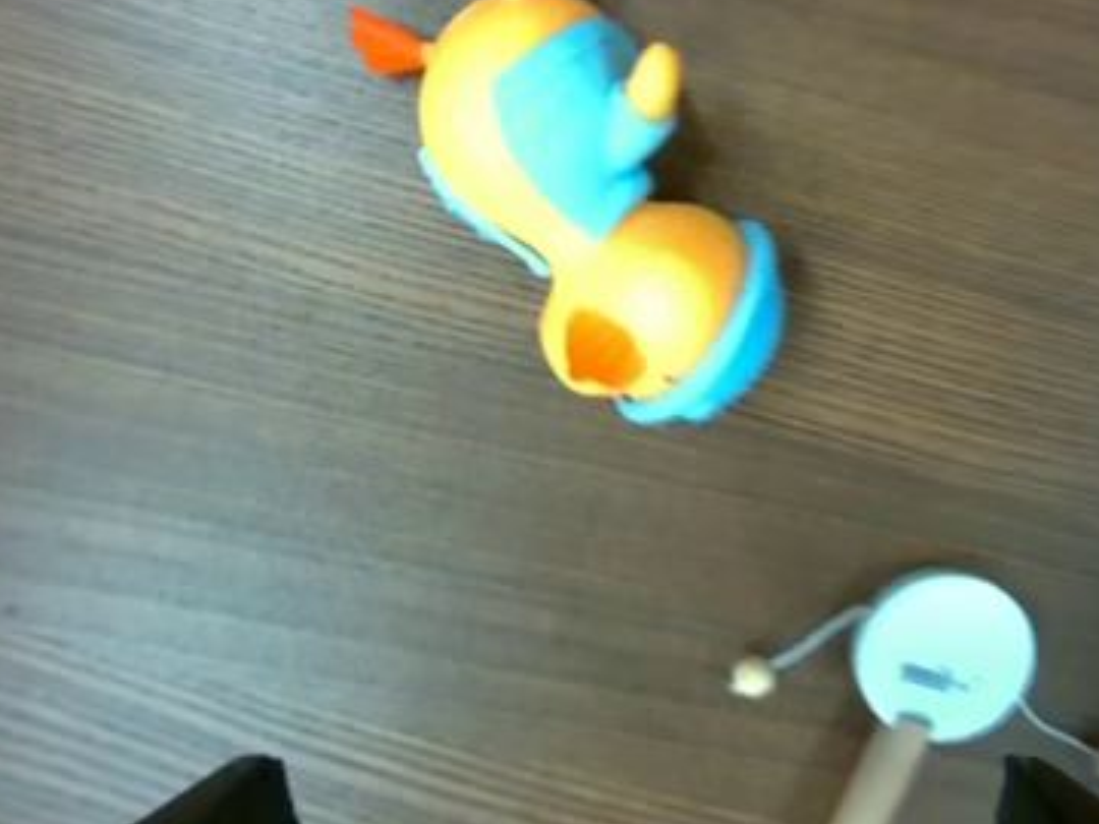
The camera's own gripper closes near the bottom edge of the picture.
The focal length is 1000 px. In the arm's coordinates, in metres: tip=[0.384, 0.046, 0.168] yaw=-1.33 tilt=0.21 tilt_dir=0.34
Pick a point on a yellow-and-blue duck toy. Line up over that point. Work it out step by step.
Yellow-and-blue duck toy: pixel (547, 99)
Where the gripper would land: (661, 416)
Gap right in the picture ~ -0.025 m
Gap up in the picture ~ 0.076 m
Picture right, in the arm's axes = (cos(yaw), sin(yaw)) = (cos(-1.33), sin(-1.33)) = (0.238, -0.971)
Picture up, in the arm's axes = (-sin(yaw), cos(yaw)) = (0.971, 0.238)
Move = gap right * picture right + gap up * picture up = -0.025 * (0.238, -0.971) + 0.076 * (0.971, 0.238) = (0.068, 0.042) m
Target = tip + move = (0.384, 0.046) + (0.068, 0.042) = (0.452, 0.088) m
Length of the move = sqrt(0.068**2 + 0.042**2) = 0.080 m
Lined up before the move (within 0.02 m)? 0.080 >= 0.02, so no
